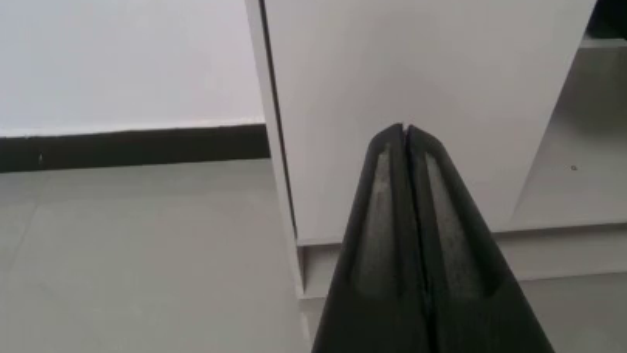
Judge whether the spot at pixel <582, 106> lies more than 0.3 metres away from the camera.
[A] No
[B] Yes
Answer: [B] Yes
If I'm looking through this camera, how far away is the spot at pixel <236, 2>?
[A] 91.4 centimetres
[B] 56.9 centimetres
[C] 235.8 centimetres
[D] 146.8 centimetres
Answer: [B] 56.9 centimetres
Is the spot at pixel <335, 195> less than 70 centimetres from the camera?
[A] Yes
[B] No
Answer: [A] Yes
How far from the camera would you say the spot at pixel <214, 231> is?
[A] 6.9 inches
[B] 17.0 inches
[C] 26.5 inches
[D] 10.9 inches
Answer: [C] 26.5 inches
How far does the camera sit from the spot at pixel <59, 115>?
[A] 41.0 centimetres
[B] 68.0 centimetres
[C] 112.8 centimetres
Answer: [B] 68.0 centimetres
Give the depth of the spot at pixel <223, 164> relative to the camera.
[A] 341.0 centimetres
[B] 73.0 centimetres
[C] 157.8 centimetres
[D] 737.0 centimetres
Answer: [B] 73.0 centimetres
